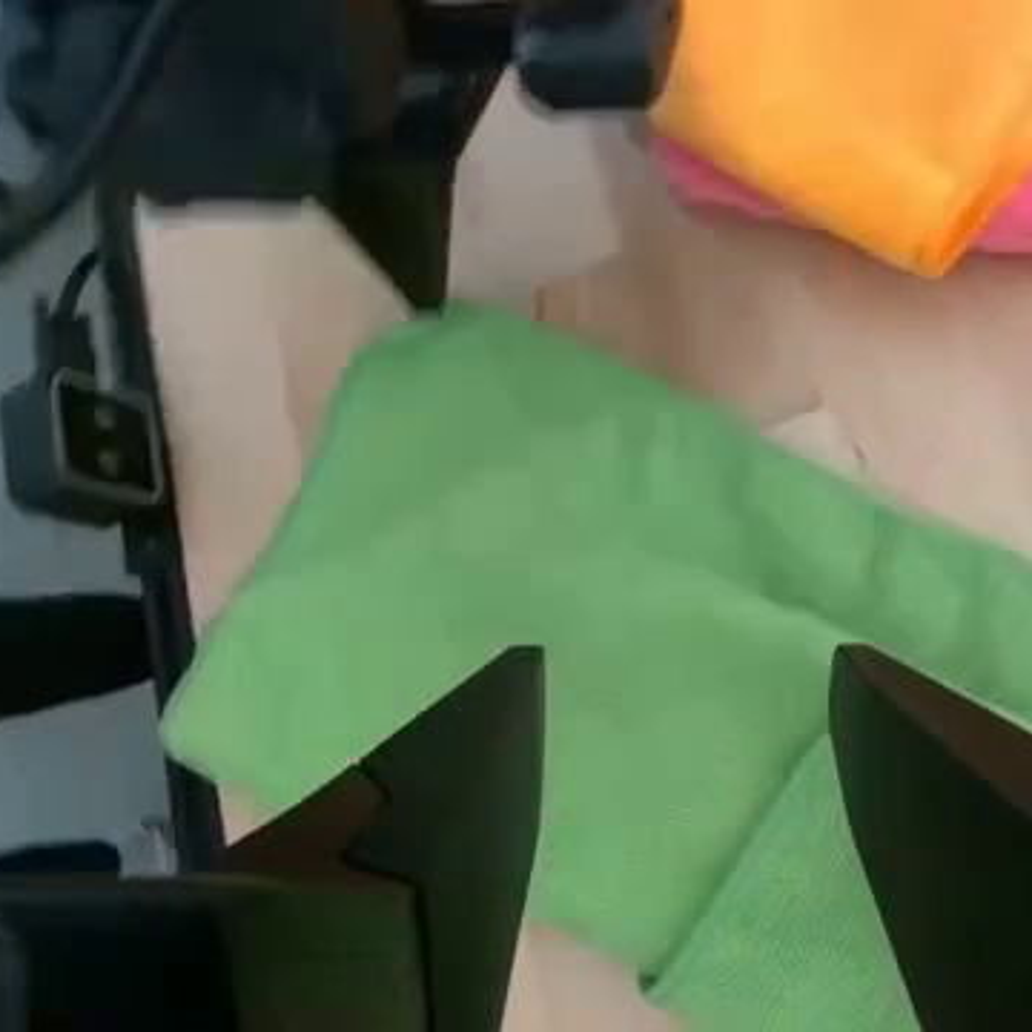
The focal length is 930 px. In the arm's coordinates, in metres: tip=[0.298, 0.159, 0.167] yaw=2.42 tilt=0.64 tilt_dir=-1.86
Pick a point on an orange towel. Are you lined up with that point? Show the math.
Orange towel: pixel (872, 104)
Going straight down, the gripper lands at: (831, 706)
Error right in the image ≈ 0.023 m
Error up in the image ≈ 0.169 m
Image right, in the arm's axes = (cos(yaw), sin(yaw)) = (cos(2.42), sin(2.42)) = (-0.751, 0.661)
Image up, in the arm's axes = (-sin(yaw), cos(yaw)) = (-0.661, -0.751)
Move = error right × image right + error up × image up = 0.023 × (-0.751, 0.661) + 0.169 × (-0.661, -0.751) = (-0.129, -0.112) m
Goal = tip + move = (0.298, 0.159) + (-0.129, -0.112) = (0.169, 0.047) m
Distance to move = √((-0.129)² + (-0.112)²) = 0.171 m
Lined up (within 0.02 m)? 0.171 ≥ 0.02, so no
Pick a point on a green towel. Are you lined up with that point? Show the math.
Green towel: pixel (543, 505)
Going straight down, the gripper lands at: (831, 706)
Error right in the image ≈ -0.092 m
Error up in the image ≈ 0.067 m
Image right, in the arm's axes = (cos(yaw), sin(yaw)) = (cos(2.42), sin(2.42)) = (-0.751, 0.661)
Image up, in the arm's axes = (-sin(yaw), cos(yaw)) = (-0.661, -0.751)
Move = error right × image right + error up × image up = -0.092 × (-0.751, 0.661) + 0.067 × (-0.661, -0.751) = (0.025, -0.111) m
Goal = tip + move = (0.298, 0.159) + (0.025, -0.111) = (0.323, 0.048) m
Distance to move = √(0.025² + (-0.111)²) = 0.114 m
Lined up (within 0.02 m)? 0.114 ≥ 0.02, so no
